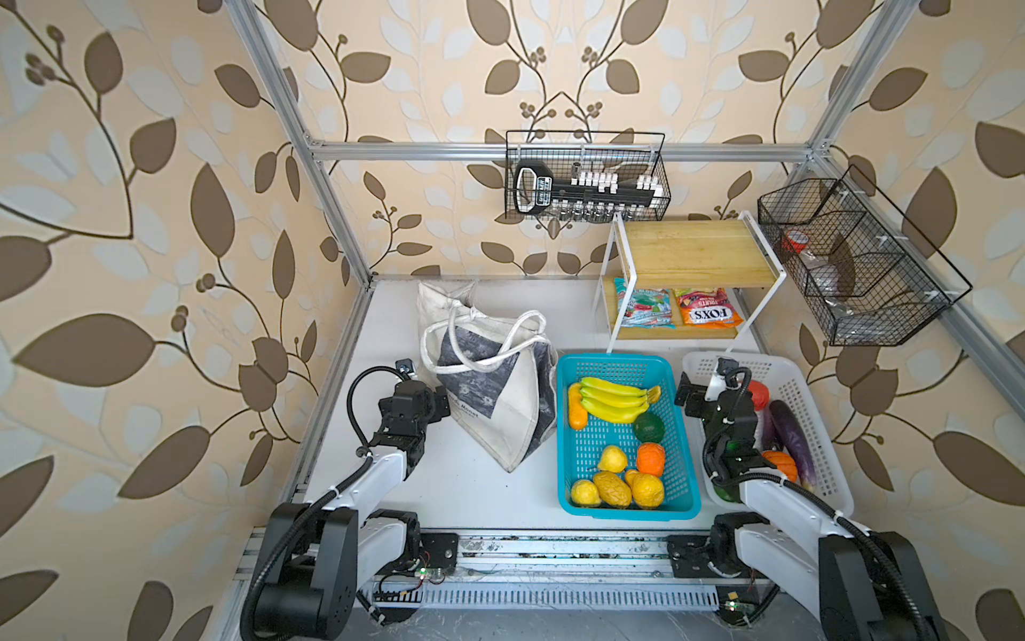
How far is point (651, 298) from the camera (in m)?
0.924
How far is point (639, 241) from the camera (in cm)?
84.5
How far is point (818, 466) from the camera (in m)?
0.800
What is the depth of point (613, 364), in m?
0.940
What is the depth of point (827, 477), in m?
0.772
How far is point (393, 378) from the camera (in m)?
0.785
